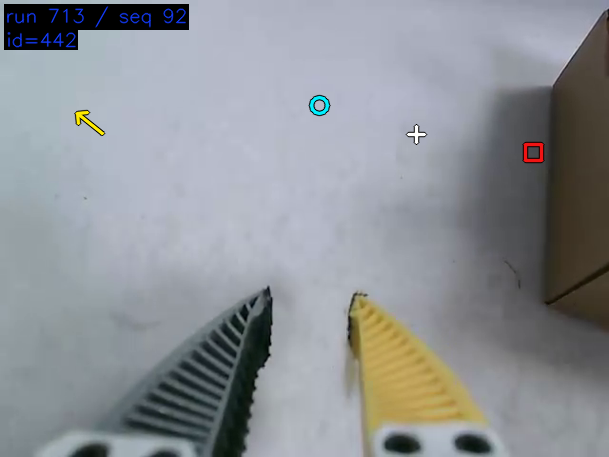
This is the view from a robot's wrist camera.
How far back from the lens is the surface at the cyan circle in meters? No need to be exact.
roughly 0.23 metres
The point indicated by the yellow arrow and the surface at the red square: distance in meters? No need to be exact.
roughly 0.23 metres
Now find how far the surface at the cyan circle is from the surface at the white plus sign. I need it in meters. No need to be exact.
roughly 0.05 metres
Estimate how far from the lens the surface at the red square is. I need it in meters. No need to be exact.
roughly 0.23 metres
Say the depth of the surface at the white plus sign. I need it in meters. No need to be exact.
roughly 0.23 metres
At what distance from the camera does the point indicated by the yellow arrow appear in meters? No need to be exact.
roughly 0.21 metres
